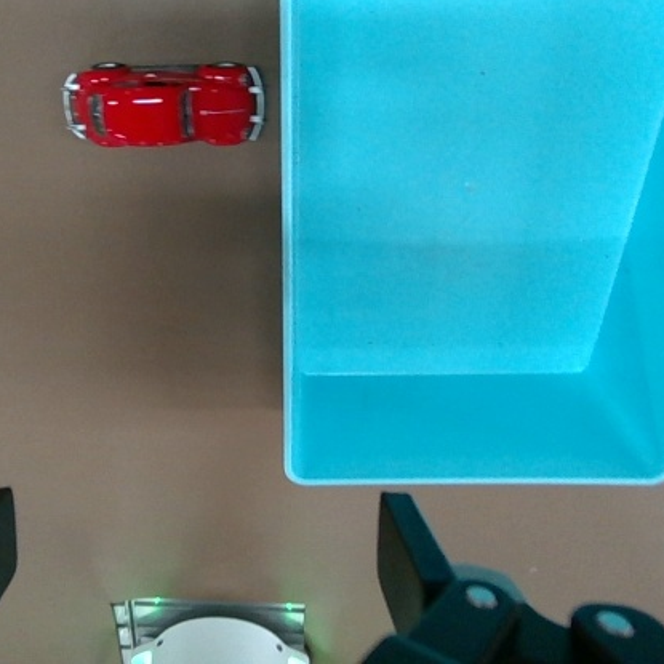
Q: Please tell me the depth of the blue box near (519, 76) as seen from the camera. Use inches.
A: 14.2 in
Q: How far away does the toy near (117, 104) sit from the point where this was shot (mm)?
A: 340 mm
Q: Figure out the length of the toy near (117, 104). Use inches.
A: 4.6 in
